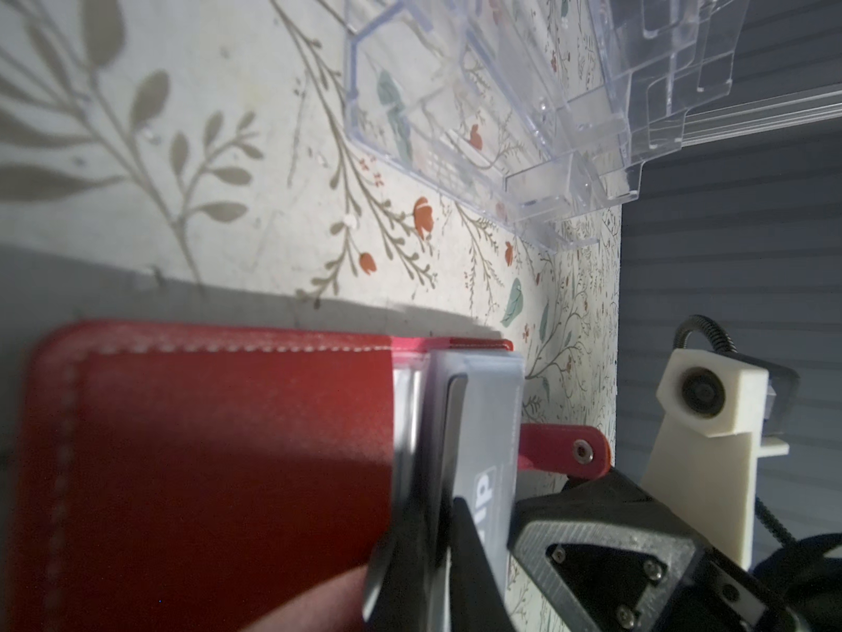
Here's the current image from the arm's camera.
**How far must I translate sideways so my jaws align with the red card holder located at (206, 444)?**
Just about 3.3 centimetres to the left.

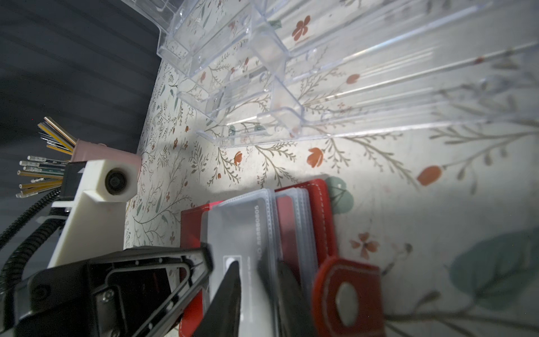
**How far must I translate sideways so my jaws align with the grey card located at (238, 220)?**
Just about 1.4 centimetres to the left.

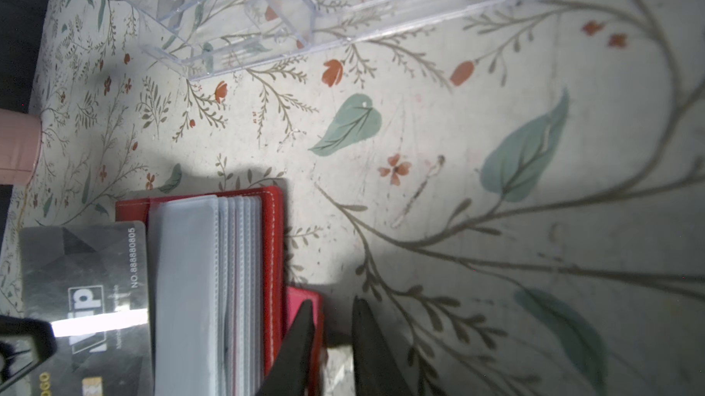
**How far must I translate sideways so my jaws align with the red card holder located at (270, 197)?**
Just about 3.2 centimetres to the left.

